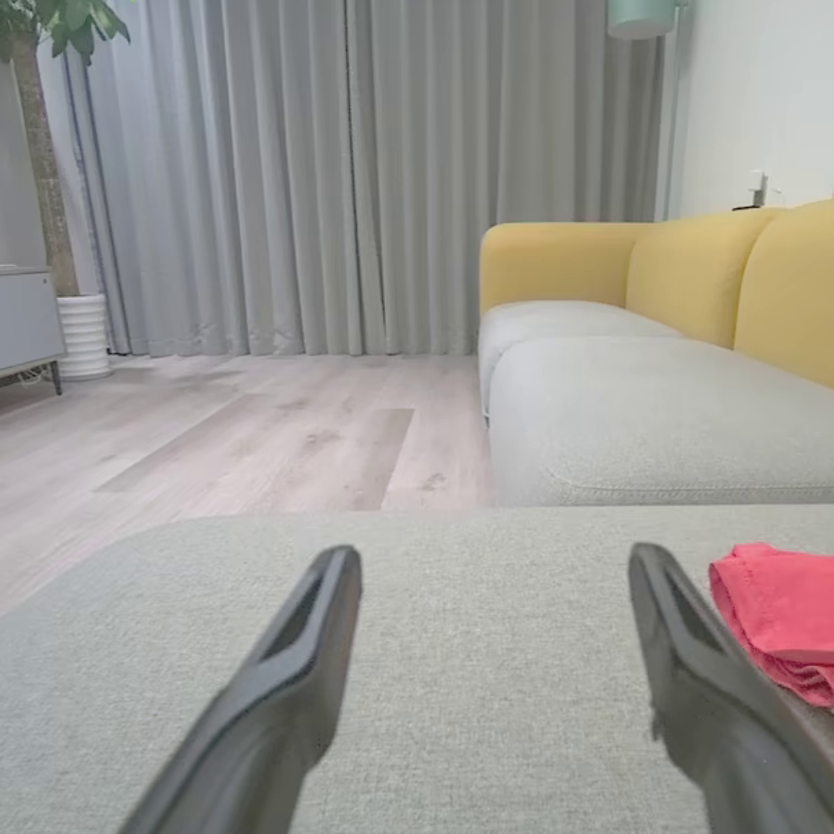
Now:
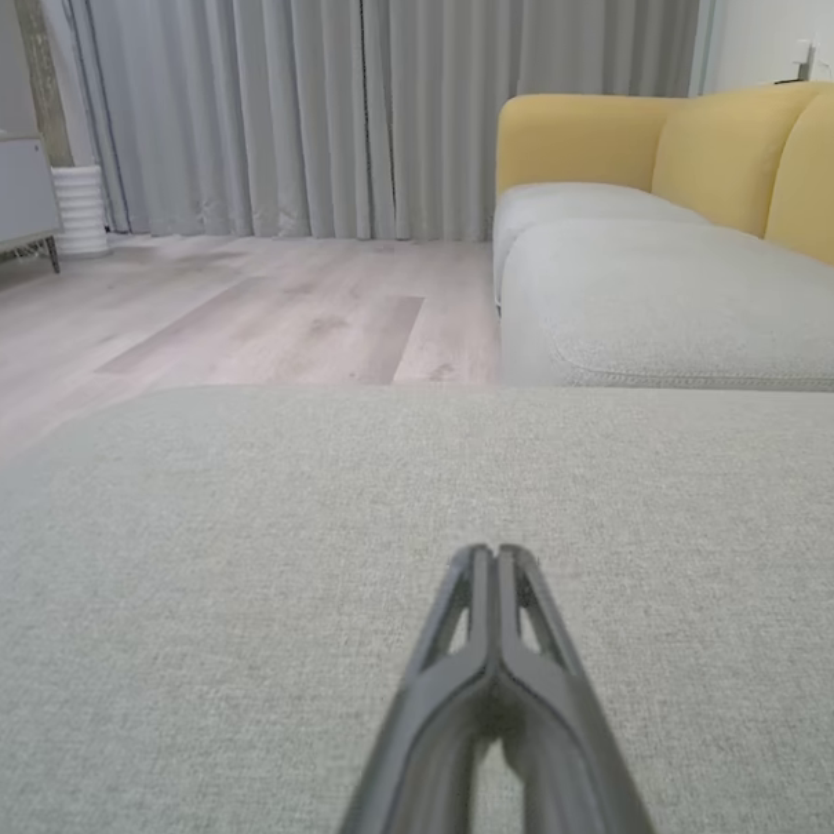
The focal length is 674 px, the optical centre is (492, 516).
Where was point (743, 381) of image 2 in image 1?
[723, 491]
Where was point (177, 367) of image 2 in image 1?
[175, 484]
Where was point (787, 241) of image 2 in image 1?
[755, 352]
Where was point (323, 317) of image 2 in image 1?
[317, 431]
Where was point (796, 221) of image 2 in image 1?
[761, 332]
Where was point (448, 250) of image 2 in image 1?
[436, 363]
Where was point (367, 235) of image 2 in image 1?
[358, 350]
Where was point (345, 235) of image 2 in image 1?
[337, 351]
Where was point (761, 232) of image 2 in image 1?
[730, 343]
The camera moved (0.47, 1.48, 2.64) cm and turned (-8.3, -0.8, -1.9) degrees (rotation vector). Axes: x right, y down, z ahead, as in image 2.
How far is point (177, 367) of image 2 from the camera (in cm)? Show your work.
Match in image 1: (175, 484)
Lens distortion: small
With the camera's turn undone = (175, 484) rotated by (8.3, 0.8, 1.9) degrees = (184, 375)
Shift in y = 375 - 367 = 8 px, too small to triangulate
Estimated depth ~ 165.2 cm
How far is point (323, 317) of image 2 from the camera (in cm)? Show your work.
Match in image 1: (317, 431)
Lens distortion: small
With the camera's turn undone = (317, 431) rotated by (8.3, 0.8, 1.9) degrees = (327, 324)
Shift in y = 324 - 317 = 7 px, too small to triangulate
Estimated depth ~ 210.4 cm
